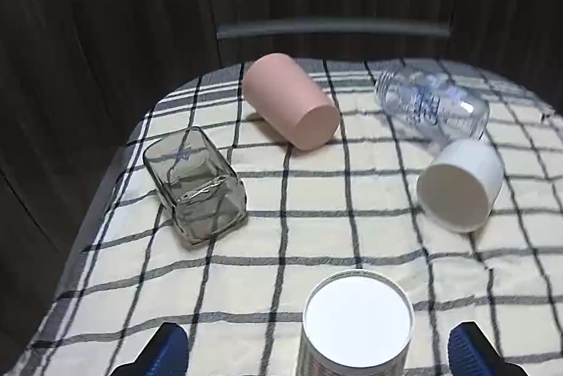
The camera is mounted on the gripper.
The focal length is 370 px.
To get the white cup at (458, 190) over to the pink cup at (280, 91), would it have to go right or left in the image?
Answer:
Left
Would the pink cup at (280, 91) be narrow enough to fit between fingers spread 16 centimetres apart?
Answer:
Yes
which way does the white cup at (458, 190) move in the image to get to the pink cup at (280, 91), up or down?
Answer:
Up
